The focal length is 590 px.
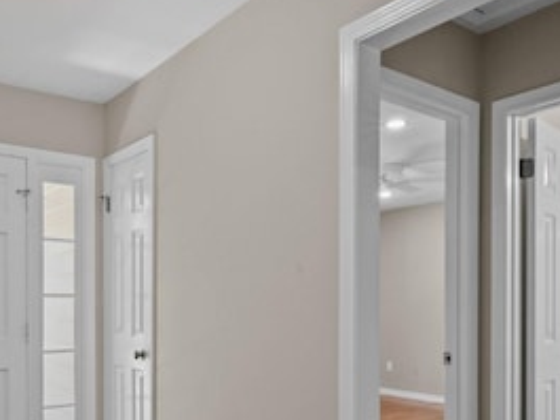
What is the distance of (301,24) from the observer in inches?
96.4

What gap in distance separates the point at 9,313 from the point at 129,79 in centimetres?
156

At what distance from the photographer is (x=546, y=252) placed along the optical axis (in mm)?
3122

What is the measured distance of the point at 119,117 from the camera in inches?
146

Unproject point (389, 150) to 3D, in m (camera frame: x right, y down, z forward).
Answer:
(0.96, -0.50, 5.56)

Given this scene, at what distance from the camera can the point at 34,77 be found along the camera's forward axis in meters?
3.39

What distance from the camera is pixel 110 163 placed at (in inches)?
146

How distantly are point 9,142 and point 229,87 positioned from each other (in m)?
1.53

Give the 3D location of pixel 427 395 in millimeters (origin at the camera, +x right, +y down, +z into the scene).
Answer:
(1887, 2449, 7643)

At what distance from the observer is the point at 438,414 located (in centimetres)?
661

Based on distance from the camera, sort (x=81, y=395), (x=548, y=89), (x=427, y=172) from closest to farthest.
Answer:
(x=548, y=89), (x=81, y=395), (x=427, y=172)

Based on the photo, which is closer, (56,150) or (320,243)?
(320,243)

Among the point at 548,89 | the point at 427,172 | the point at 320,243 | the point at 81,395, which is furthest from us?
the point at 427,172

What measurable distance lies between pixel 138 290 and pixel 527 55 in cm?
233

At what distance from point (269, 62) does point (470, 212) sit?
122cm

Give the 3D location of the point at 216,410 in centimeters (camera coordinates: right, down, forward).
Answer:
(-31, 96, 267)

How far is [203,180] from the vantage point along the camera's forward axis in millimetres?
2910

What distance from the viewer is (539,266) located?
3041 millimetres

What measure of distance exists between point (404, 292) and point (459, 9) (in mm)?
6444

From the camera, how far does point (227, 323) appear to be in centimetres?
266

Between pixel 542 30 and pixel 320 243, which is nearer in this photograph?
pixel 320 243

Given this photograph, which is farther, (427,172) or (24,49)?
(427,172)

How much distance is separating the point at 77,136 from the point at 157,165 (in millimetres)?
786
